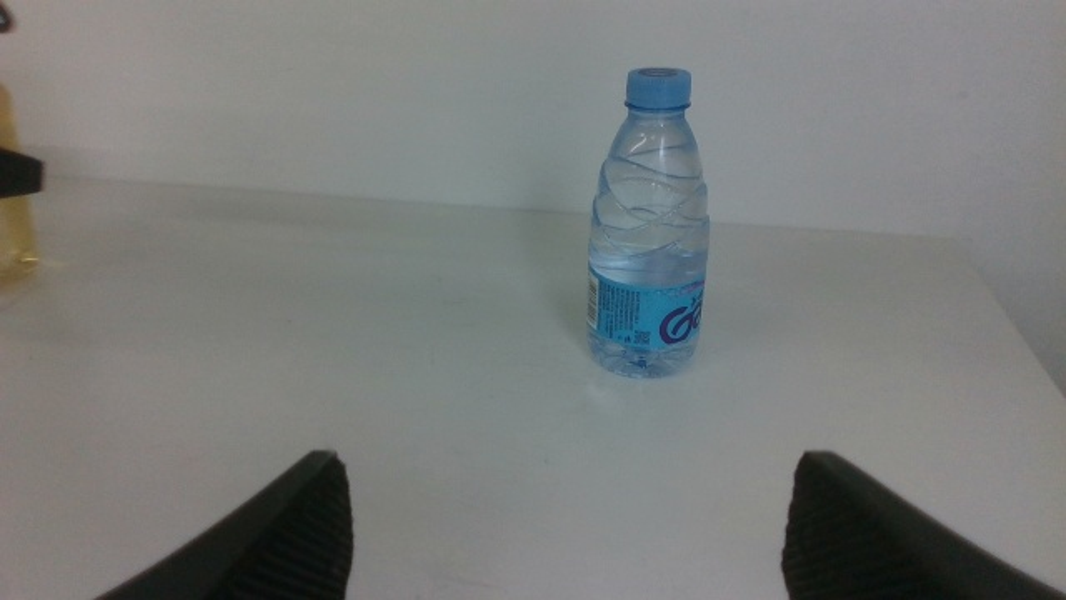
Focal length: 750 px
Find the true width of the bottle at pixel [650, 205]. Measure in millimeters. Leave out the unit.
63

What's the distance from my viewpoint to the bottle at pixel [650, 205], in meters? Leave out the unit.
0.378

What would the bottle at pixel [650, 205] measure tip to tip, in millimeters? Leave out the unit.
167

